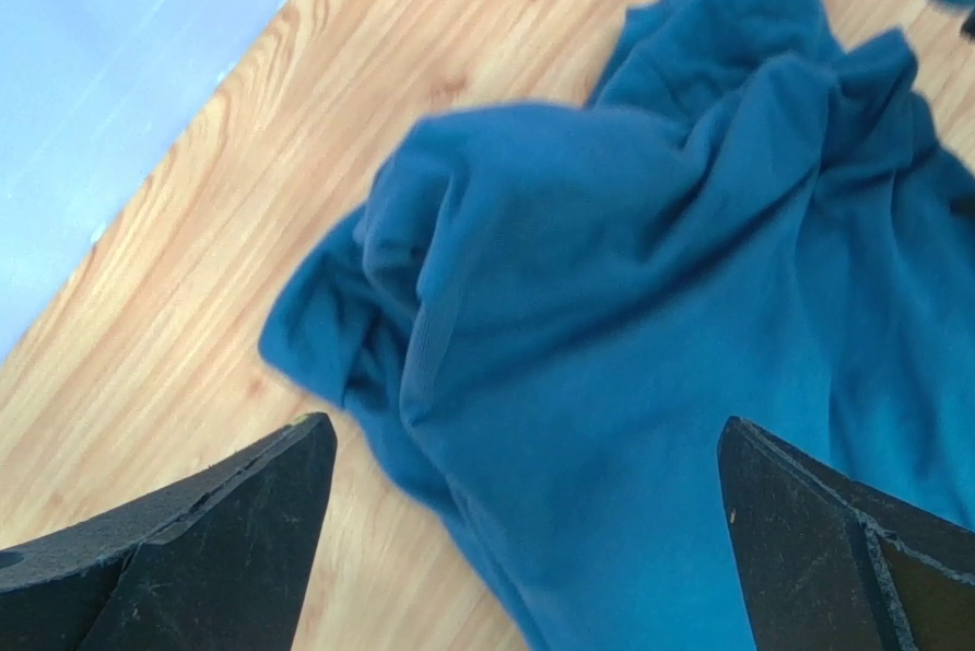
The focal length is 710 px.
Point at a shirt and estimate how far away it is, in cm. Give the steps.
Position in the image: (673, 327)
Edges: (457, 545), (942, 146)
Size in pixels = √((942 − 457)² + (545 − 146)²) = 628 px
Real size ≈ 21.9 cm
Depth = focal length × real size / size in pixels = 710 × 21.9 / 628 = 24.8 cm
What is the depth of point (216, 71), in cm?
30.7
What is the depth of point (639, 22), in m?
0.285
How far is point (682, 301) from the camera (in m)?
0.228
